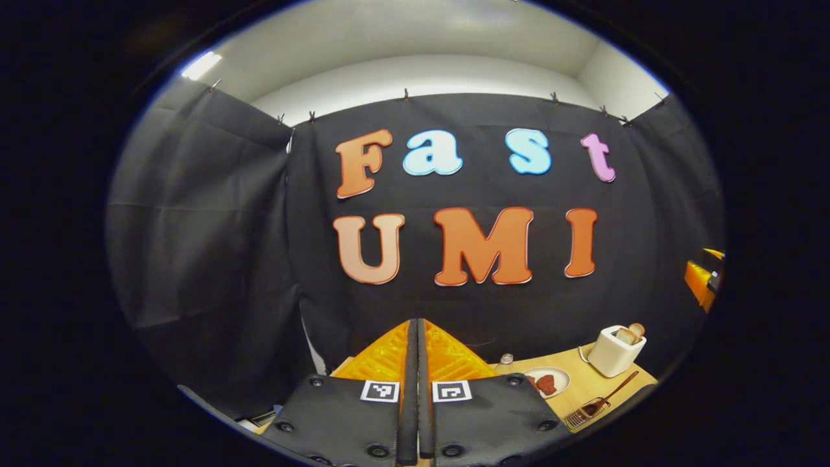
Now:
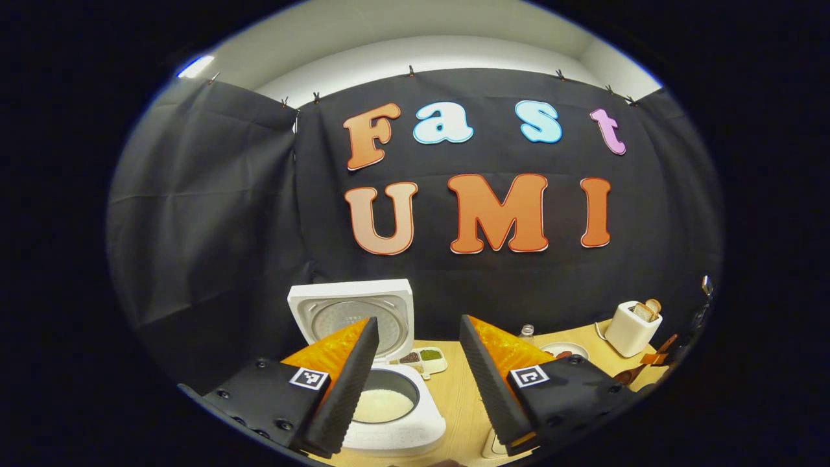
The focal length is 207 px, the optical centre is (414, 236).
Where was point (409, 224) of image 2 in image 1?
[395, 256]
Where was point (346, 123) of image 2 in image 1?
[338, 148]
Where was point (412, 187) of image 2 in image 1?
[399, 219]
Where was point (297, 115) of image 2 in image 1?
[291, 134]
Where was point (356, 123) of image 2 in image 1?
[349, 149]
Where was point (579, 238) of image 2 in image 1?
[563, 269]
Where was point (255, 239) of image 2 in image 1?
[244, 259]
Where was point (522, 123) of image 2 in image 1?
[512, 154]
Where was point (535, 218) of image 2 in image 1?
[520, 251]
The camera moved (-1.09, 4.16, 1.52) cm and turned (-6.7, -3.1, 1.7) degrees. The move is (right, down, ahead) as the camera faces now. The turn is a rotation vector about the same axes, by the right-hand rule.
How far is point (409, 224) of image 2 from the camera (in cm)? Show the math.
In image 1: (395, 256)
Lens distortion: small
With the camera's turn undone = (395, 256) rotated by (6.7, 3.1, -1.7) degrees = (407, 232)
Disparity in y = 232 - 224 = 8 px, too small to triangulate
Depth ≈ 78.8 cm
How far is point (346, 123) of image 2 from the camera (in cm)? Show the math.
In image 1: (338, 148)
Lens distortion: too large to triangulate
Depth ≈ 85.0 cm
